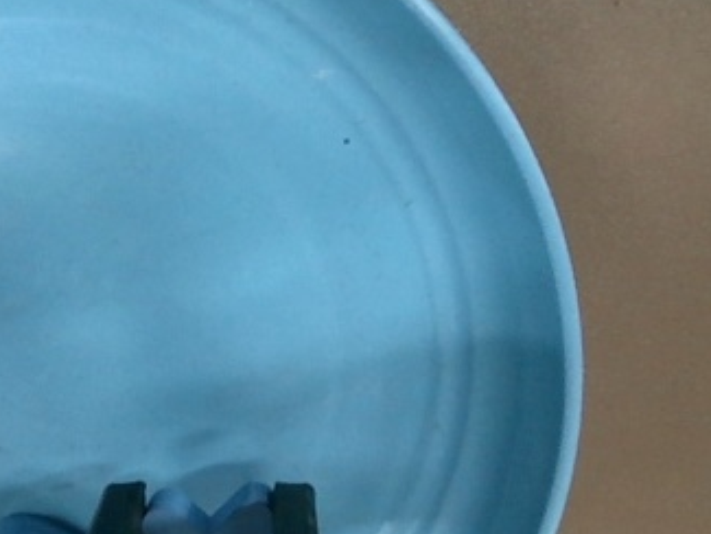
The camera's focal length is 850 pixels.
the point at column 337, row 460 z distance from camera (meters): 0.17
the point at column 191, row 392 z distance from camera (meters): 0.17
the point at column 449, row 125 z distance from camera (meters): 0.15
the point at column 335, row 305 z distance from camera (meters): 0.17
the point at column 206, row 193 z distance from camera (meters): 0.16
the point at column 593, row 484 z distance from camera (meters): 0.19
